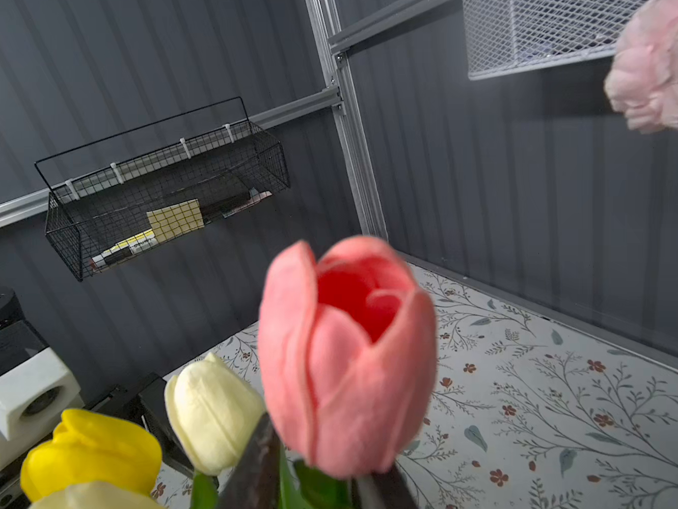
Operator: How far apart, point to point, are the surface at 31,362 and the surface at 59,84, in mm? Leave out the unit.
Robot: 547
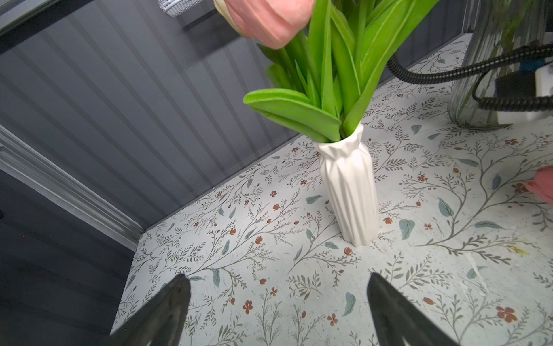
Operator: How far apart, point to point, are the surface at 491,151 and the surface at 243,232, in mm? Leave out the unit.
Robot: 446
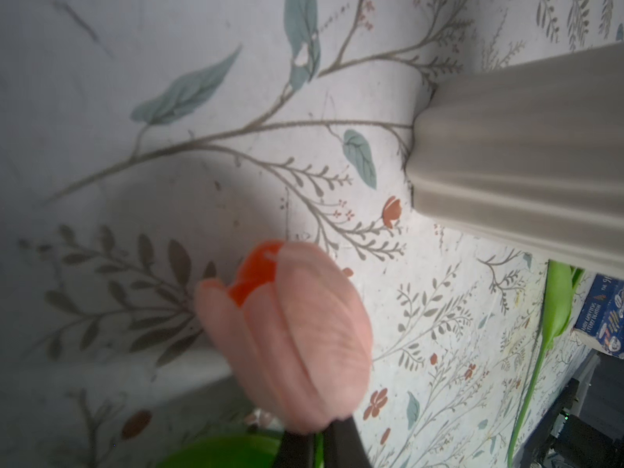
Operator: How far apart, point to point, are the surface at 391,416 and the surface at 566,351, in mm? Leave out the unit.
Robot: 413
